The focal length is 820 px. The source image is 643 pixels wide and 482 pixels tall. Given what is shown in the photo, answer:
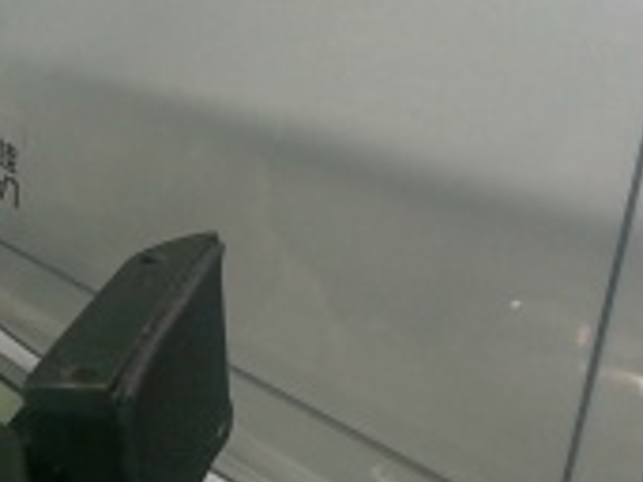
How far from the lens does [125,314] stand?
0.080 metres

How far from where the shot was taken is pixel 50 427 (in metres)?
0.071

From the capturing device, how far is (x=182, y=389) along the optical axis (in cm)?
8.0

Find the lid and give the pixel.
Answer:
[347, 126]

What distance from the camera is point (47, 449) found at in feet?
0.233

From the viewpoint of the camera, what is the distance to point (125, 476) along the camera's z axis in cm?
7.1

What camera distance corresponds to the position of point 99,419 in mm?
70

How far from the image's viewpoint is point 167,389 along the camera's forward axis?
0.077 metres

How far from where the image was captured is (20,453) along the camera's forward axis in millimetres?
69

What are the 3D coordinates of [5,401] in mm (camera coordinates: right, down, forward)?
(-74, 38, 198)
